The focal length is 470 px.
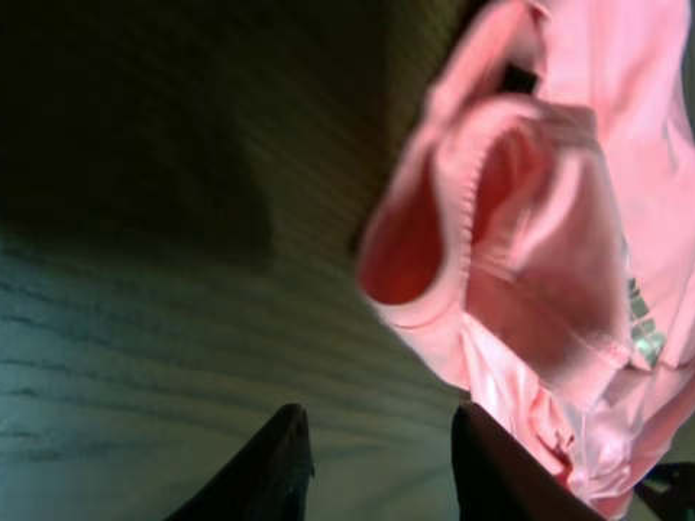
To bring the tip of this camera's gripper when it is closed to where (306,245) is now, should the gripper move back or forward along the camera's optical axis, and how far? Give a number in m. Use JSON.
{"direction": "forward", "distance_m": 0.029}

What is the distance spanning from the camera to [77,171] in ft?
0.286

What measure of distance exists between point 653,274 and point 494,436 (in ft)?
0.731

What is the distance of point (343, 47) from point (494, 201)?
0.188ft

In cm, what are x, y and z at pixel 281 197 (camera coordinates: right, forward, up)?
(-1.5, 11.3, 1.5)

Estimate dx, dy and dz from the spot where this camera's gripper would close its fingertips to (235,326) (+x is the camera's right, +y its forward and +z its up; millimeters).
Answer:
(-34, 27, 17)

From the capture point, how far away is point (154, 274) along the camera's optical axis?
104 mm

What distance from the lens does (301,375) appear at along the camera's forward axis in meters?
0.145

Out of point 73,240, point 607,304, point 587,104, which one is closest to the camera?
point 73,240

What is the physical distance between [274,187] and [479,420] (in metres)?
0.067

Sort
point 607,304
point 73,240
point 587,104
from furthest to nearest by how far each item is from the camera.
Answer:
point 587,104 → point 607,304 → point 73,240

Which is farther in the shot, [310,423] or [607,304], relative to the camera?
[310,423]

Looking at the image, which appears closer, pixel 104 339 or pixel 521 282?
pixel 104 339

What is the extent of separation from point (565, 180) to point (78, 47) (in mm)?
110

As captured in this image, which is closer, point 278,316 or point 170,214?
point 170,214

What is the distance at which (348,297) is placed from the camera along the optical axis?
0.142 meters

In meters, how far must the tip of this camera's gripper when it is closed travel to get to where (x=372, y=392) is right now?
0.078

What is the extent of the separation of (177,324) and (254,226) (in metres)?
0.029

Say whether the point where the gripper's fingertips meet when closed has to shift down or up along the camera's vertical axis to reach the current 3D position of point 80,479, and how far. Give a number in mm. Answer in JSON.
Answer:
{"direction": "down", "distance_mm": 19}

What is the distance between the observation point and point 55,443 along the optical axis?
4.28 inches

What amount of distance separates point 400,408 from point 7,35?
16.4 centimetres

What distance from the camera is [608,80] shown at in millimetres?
156

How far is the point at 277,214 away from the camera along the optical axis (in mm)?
114

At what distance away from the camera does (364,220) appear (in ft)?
0.430

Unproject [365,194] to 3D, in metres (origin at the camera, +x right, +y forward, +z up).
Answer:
(0.005, 0.127, 0.018)

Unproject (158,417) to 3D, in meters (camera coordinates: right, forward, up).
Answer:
(-0.047, 0.122, -0.040)

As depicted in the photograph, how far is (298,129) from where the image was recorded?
108mm
